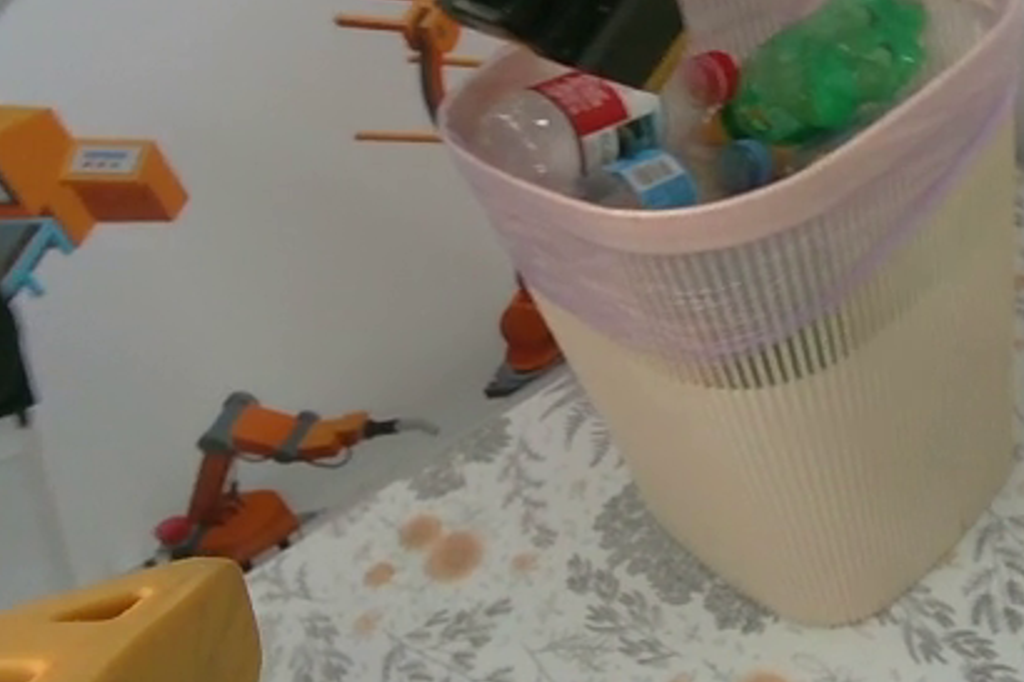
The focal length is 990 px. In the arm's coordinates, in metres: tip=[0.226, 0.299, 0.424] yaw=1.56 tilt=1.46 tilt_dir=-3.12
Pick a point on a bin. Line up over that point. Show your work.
Bin: at (815, 326)
Going straight down, the gripper lands: below the picture
Gap right in the picture ~ 0.019 m
Gap up in the picture ~ 0.260 m
Picture right, in the arm's axes = (cos(yaw), sin(yaw)) = (cos(1.56), sin(1.56)) = (0.011, 1.000)
Picture up, in the arm's axes = (-sin(yaw), cos(yaw)) = (-1.000, 0.011)
Move = gap right * picture right + gap up * picture up = 0.019 * (0.011, 1.000) + 0.260 * (-1.000, 0.011) = (-0.260, 0.022) m
New position = tip + move = (0.226, 0.299) + (-0.260, 0.022) = (-0.034, 0.321) m
Distance to move = sqrt((-0.260)**2 + 0.022**2) = 0.261 m
Lined up already (within 0.02 m)? 0.261 >= 0.02, so no
